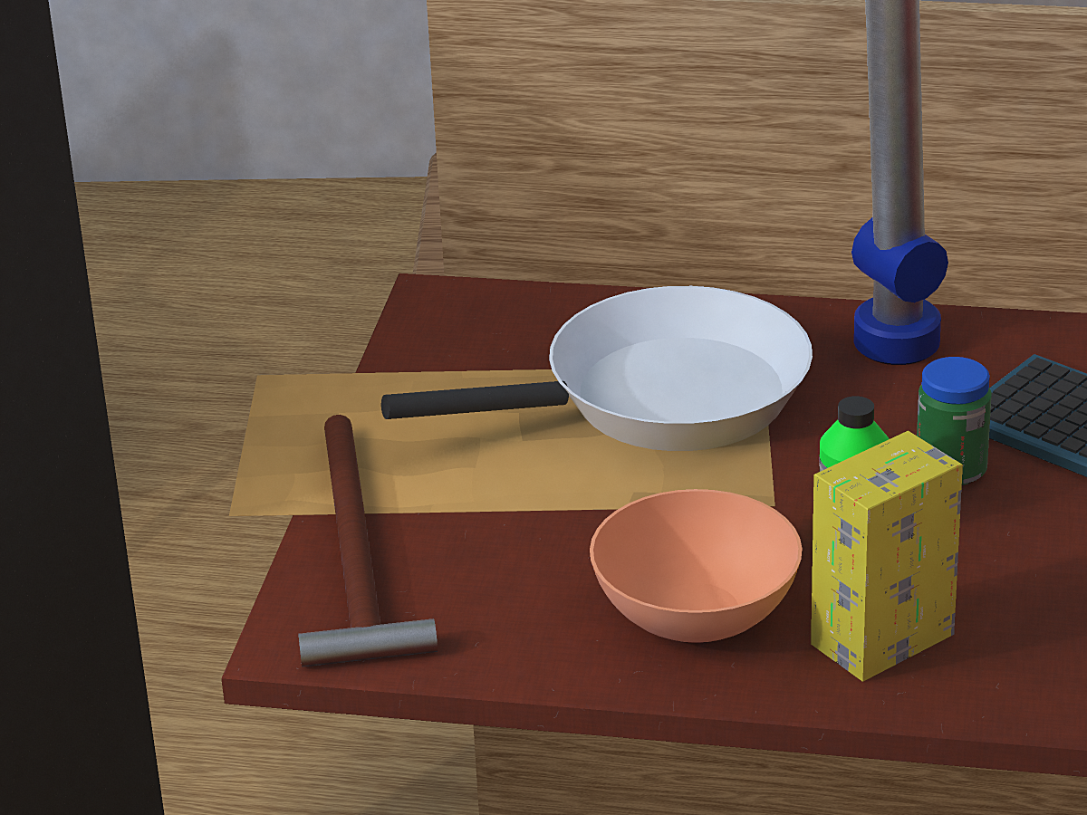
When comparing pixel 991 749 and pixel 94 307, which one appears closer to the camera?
pixel 991 749

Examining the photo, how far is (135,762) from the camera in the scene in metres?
3.18

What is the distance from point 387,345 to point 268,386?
5.00 inches

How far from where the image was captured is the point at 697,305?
2.69 m

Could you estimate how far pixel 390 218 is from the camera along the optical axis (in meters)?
4.89

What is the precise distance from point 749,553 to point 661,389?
29.8 cm

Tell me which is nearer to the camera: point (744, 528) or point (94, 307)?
point (744, 528)

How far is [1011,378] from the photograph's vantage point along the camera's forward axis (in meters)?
2.59

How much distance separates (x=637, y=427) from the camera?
2.52 metres

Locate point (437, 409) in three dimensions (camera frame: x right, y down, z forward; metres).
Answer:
(-0.093, 0.002, 2.510)

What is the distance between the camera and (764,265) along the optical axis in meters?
3.02

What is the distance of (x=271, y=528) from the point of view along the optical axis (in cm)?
411.8

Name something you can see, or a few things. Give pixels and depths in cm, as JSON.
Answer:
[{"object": "pan", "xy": [656, 369], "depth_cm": 265.1}, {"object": "box", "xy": [885, 554], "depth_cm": 220.1}]

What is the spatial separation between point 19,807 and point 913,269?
1.02 m

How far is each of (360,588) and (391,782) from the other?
1.33 metres

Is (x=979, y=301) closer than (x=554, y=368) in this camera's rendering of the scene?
No

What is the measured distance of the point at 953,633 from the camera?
90.54 inches

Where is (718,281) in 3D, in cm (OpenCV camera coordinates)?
(18.7, -13.5, 304.2)
